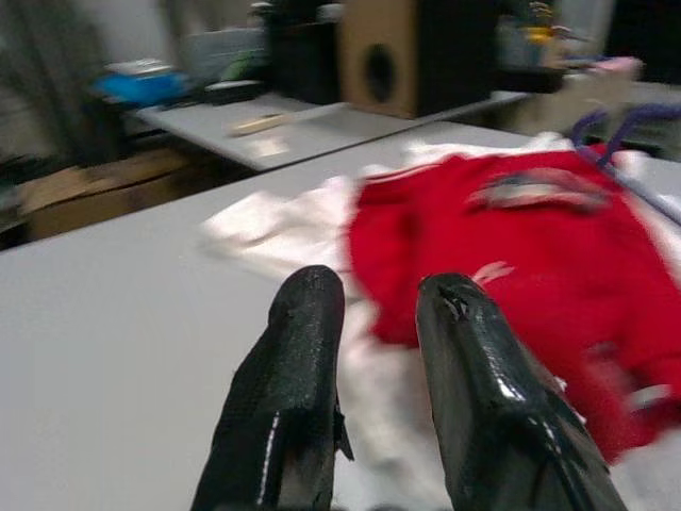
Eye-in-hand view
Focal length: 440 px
How far away does the surface at (x=615, y=302) sit from the point where this was shot (cm)? Reply in plain English.
In camera coordinates, the surface at (x=615, y=302) has a depth of 22.3 centimetres.
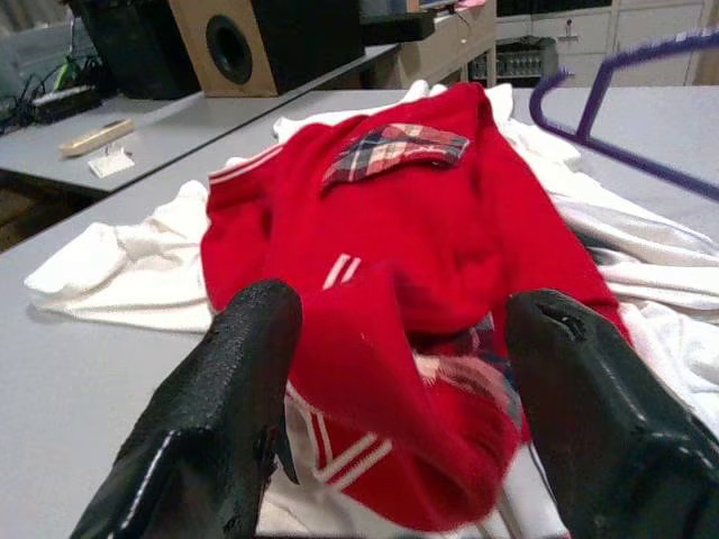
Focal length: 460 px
How far away does the surface at (x=179, y=183) sit from the point where this was shot (cm)? Reply in plain English.
In camera coordinates, the surface at (x=179, y=183) has a depth of 55.5 centimetres.
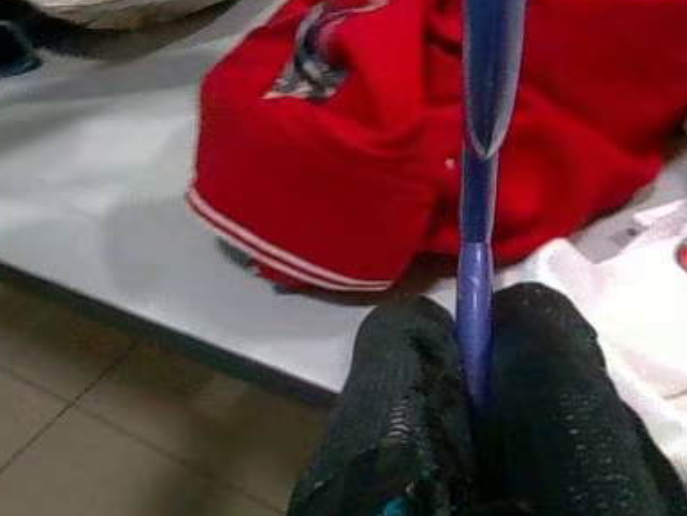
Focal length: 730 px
How far away does the surface at (x=540, y=135) sit from the point where this was shot (cm)? Reply in plain English.
In camera coordinates, the surface at (x=540, y=135) has a depth of 27.5 centimetres.
